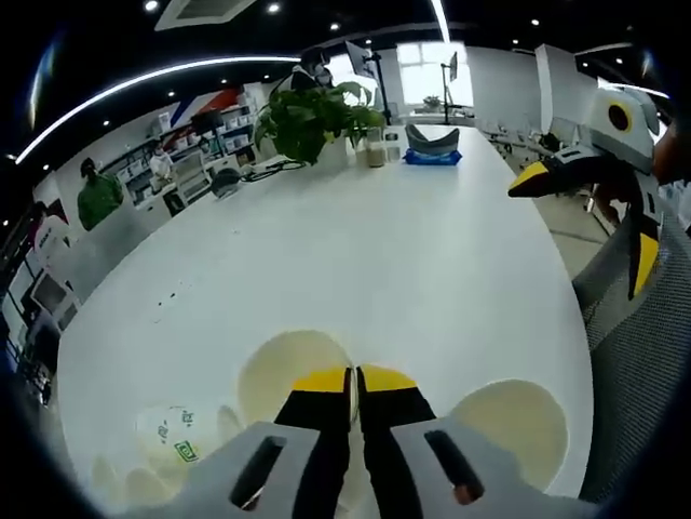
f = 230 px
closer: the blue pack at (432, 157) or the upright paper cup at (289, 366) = The upright paper cup
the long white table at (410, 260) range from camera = 11.6 in
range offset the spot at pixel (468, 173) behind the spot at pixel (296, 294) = 9.6 in
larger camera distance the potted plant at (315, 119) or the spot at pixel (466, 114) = The spot at pixel (466, 114)
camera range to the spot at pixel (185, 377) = 7.5 in
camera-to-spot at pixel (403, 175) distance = 22.0 in
